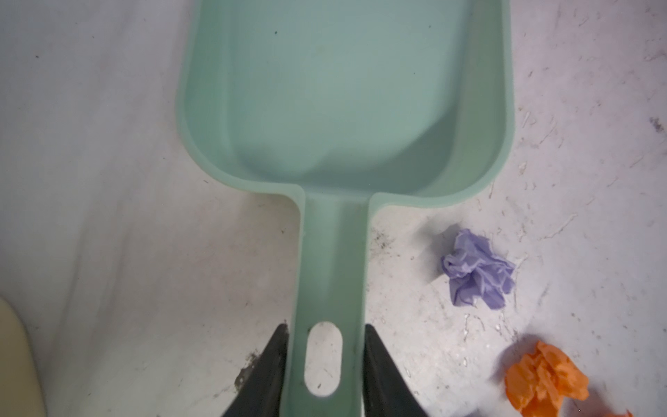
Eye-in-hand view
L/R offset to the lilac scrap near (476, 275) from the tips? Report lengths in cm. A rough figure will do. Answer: 7 right
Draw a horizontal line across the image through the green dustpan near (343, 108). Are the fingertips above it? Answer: no
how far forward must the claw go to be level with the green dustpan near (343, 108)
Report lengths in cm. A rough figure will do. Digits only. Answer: 7
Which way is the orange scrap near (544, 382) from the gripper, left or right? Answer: right
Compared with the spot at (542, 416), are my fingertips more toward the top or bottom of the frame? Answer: top
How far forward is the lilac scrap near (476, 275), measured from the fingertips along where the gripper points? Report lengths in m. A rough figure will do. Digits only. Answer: 0.02
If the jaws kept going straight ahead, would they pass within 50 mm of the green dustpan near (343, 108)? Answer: no
